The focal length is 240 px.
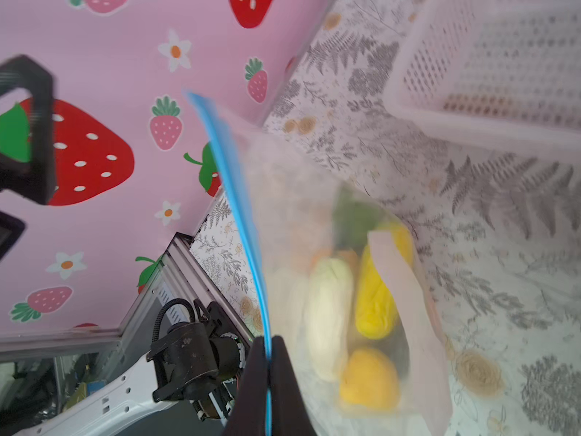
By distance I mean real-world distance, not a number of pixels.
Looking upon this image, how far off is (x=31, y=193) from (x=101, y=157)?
0.34 m

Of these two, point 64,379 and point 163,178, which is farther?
point 64,379

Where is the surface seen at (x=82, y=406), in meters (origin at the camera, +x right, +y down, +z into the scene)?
(-0.263, 0.222, 0.290)

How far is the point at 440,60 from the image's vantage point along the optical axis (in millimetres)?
354

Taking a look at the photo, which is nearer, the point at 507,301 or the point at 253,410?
the point at 253,410

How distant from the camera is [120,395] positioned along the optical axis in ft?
0.96

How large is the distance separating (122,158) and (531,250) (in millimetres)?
614

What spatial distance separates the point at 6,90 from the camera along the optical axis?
0.11 meters

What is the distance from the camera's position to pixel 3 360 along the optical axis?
0.42 m

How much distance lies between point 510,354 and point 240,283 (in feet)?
1.23

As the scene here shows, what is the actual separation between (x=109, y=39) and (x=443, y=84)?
51.0cm

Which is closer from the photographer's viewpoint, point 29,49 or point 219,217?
point 29,49

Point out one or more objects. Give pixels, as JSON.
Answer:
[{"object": "zipper", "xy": [238, 211]}]

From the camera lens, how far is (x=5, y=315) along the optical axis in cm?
41.4

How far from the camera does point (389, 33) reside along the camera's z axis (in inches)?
17.97

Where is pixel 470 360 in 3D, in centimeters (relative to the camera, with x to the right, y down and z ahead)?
(19.6, 14.7, 29.1)

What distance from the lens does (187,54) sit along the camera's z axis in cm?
43.7

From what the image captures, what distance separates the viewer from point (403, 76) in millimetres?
316
